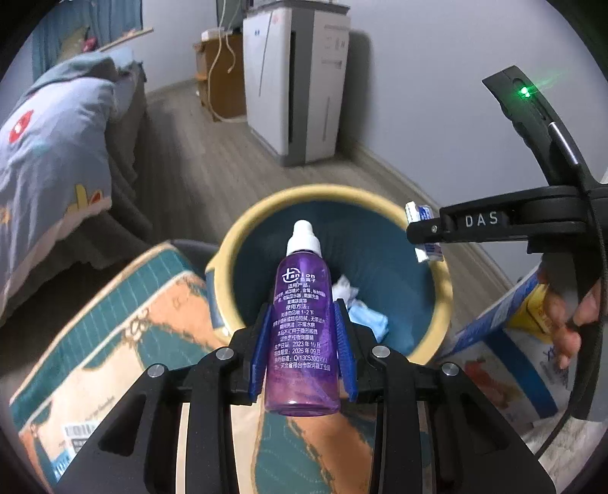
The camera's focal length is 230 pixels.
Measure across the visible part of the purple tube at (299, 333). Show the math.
Real span: about 2.9 cm
Opposite edges: (271, 333), (335, 333)
Span in pixels = 335 - 271 = 64 px
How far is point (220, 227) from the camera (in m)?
0.612
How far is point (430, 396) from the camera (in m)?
0.062
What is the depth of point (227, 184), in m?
0.729
